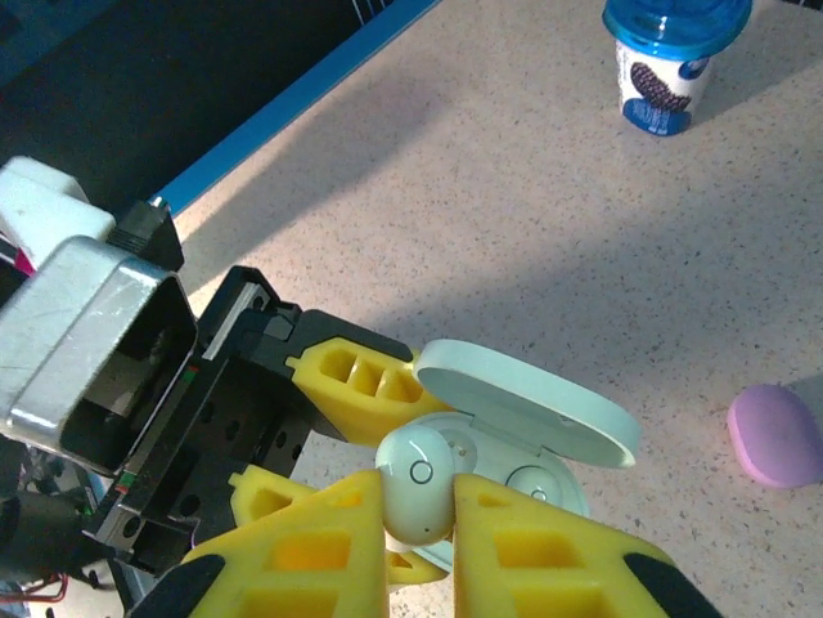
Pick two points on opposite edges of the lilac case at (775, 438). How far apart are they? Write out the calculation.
Physical span ≈ 5.8 cm
Edge pixels: (775, 385), (775, 486)
Span in the image = 486 − 385 = 101 px
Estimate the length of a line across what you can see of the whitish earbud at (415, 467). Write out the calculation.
Physical span ≈ 2.1 cm
Edge pixels: (415, 425), (415, 545)
Span in the image = 545 − 425 = 120 px
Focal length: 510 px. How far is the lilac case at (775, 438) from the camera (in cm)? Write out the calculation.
Distance = focal length × physical span / span in the image = 510 × 5.8 / 101 = 29.3 cm
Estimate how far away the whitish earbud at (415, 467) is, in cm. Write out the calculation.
Distance = focal length × physical span / span in the image = 510 × 2.1 / 120 = 8.9 cm
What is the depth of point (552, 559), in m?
0.072
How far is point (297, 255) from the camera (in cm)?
48.7
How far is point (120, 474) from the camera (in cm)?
14.6
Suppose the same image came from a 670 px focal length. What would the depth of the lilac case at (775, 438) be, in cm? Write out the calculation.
Distance = focal length × physical span / span in the image = 670 × 5.8 / 101 = 38.5 cm
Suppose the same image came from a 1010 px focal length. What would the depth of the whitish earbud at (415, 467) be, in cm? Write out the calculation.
Distance = focal length × physical span / span in the image = 1010 × 2.1 / 120 = 17.7 cm
